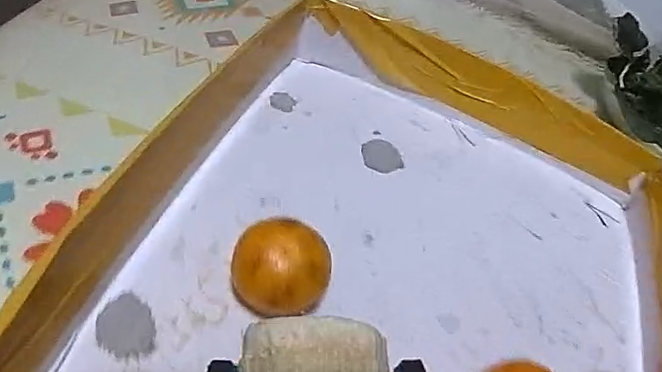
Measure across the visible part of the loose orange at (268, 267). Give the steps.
True size ≈ 3.4 cm
Opposite edges: (229, 271), (332, 262)
Apparent size = sqrt((332 - 229)^2 + (271 - 262)^2) = 103 px
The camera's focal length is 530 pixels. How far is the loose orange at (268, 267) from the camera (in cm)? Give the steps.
Depth = focal length * true size / apparent size = 530 * 3.4 / 103 = 17.5 cm
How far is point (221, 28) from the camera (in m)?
0.31
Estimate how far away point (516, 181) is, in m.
0.27
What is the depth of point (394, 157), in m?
0.26
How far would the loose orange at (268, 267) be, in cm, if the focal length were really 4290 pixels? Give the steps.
Depth = focal length * true size / apparent size = 4290 * 3.4 / 103 = 141.6 cm
